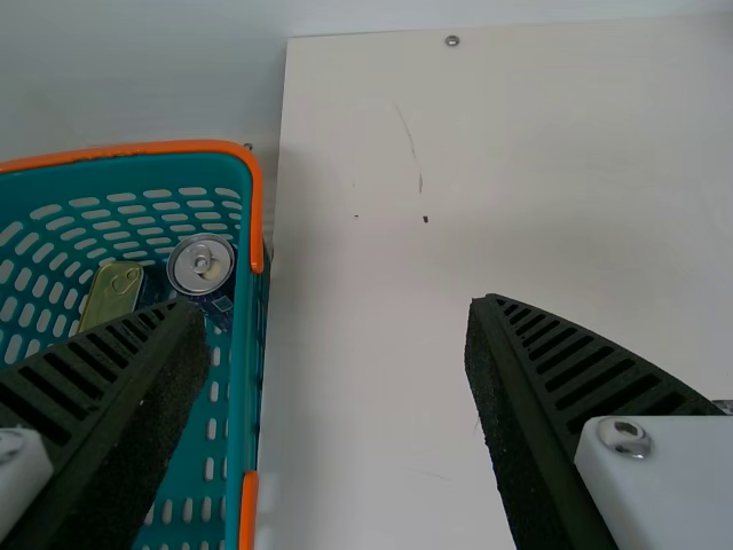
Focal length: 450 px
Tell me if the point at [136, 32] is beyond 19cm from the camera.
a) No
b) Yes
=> b
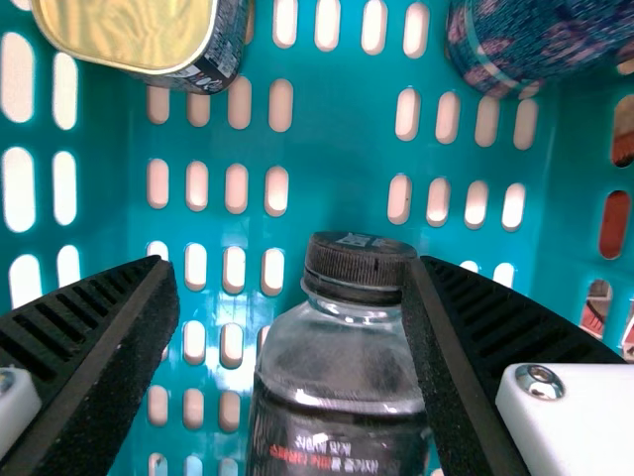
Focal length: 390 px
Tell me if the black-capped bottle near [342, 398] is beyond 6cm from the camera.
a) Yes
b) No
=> a
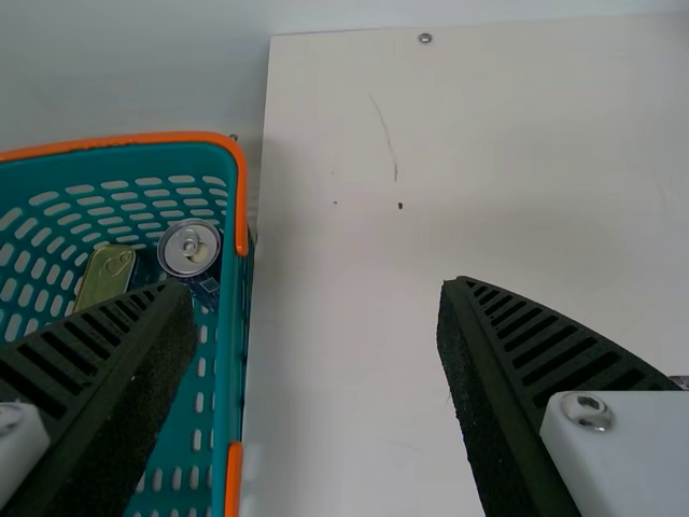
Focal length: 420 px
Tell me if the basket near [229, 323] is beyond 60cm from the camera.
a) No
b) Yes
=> a
